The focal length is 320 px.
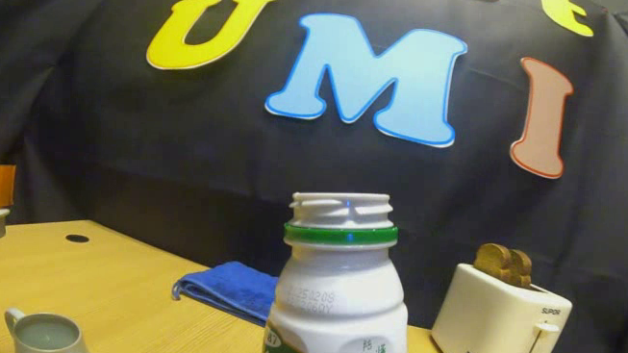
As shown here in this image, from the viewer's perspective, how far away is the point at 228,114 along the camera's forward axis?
62.5 centimetres

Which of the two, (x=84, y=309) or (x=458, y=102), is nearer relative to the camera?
(x=84, y=309)

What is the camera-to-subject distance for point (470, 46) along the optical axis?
55.5cm

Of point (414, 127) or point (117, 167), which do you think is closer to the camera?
point (414, 127)

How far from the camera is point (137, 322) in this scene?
30.1 cm

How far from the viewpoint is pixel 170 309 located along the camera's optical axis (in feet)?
1.219

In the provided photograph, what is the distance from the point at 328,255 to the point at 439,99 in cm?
55.4

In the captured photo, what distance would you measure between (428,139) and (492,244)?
24.8 cm

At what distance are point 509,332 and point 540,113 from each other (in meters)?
0.511

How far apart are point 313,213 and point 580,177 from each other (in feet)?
2.250

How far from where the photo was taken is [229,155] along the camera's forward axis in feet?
2.023

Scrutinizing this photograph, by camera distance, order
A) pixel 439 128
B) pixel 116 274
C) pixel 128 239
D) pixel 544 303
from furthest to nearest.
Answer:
pixel 128 239 → pixel 439 128 → pixel 116 274 → pixel 544 303

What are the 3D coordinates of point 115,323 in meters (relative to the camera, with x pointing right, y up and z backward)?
(-0.255, -0.188, -0.279)

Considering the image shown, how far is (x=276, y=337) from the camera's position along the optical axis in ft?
0.278

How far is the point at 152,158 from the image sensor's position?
664 millimetres

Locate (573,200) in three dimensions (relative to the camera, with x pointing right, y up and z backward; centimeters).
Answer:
(54.3, -2.1, -47.3)

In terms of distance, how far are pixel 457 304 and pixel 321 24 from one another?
0.684 metres

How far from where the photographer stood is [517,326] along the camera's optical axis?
0.841ft

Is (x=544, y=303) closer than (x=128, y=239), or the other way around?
(x=544, y=303)

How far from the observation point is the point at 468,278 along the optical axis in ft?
1.279

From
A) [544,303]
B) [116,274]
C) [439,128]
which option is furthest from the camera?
[439,128]

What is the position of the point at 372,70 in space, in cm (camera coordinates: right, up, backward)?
(11.1, 24.6, -57.5)

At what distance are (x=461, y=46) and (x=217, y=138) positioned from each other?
0.565 metres
